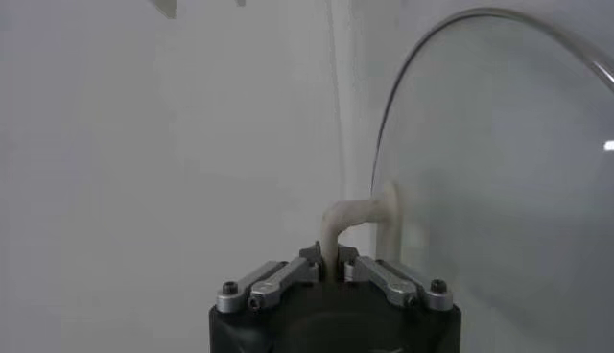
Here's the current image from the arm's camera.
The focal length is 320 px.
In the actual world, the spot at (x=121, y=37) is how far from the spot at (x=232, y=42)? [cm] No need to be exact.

16 centimetres

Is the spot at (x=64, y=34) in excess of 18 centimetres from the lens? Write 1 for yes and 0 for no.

1

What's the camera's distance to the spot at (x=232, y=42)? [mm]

456 millimetres

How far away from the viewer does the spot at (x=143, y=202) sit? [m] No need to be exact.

0.48 metres

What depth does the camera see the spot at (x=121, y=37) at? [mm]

447 millimetres

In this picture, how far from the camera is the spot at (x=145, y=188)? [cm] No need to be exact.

48 centimetres

